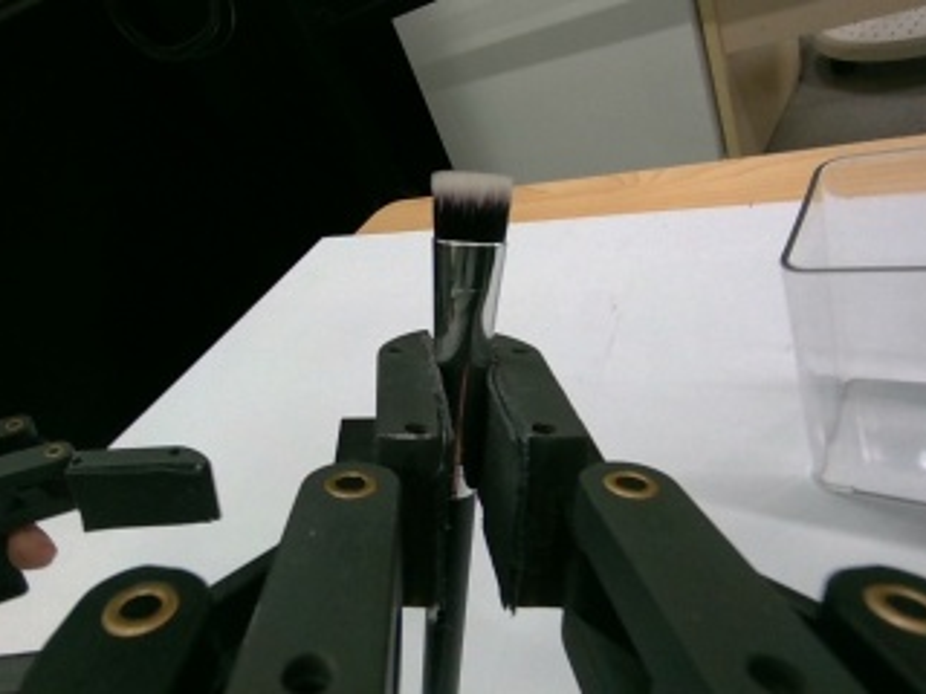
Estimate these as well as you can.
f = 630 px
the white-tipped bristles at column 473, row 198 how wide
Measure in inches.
0.4 inches
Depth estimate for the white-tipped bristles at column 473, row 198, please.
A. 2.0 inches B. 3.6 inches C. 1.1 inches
B
